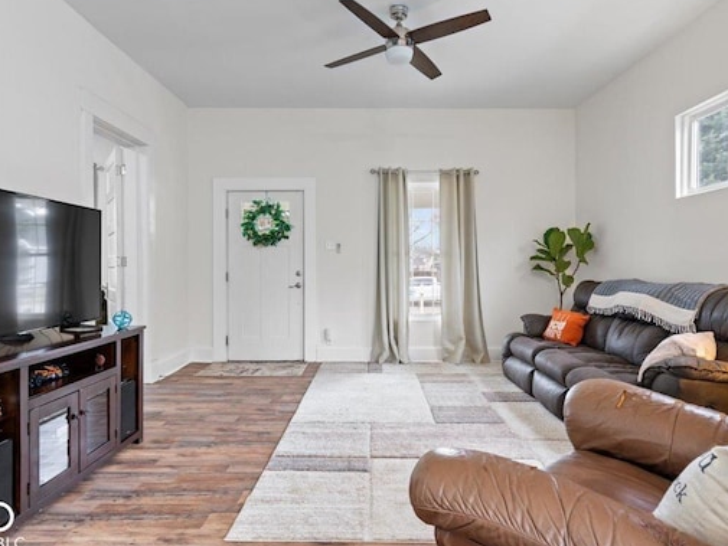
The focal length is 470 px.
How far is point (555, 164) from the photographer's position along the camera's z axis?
5384 millimetres

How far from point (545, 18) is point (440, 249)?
2.62m

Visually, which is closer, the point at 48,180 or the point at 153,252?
the point at 48,180

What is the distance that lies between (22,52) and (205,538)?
2.87m

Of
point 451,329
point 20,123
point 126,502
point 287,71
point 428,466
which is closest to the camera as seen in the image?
point 428,466

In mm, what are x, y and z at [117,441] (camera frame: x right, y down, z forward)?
(-1399, 958, 2702)

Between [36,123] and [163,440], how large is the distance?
2.11 m

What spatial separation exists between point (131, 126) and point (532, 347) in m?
3.91

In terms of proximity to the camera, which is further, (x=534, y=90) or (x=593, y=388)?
(x=534, y=90)

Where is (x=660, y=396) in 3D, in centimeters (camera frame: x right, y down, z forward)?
(105, 44, 163)

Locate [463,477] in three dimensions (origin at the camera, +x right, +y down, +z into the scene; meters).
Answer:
(0.21, 0.43, 0.99)

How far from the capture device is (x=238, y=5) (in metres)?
3.18

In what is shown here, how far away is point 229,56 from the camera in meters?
4.00

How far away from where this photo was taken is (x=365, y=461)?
266 centimetres

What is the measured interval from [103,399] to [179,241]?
2.84 metres

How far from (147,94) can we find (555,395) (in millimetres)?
4356

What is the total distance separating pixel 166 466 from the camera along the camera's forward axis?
2.63m

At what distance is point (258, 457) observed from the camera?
108 inches

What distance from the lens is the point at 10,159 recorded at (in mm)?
2664

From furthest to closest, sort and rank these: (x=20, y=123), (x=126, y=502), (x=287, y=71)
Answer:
(x=287, y=71), (x=20, y=123), (x=126, y=502)

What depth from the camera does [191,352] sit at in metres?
5.37

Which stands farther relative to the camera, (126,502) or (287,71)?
(287,71)

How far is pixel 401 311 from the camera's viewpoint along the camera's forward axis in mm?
5296
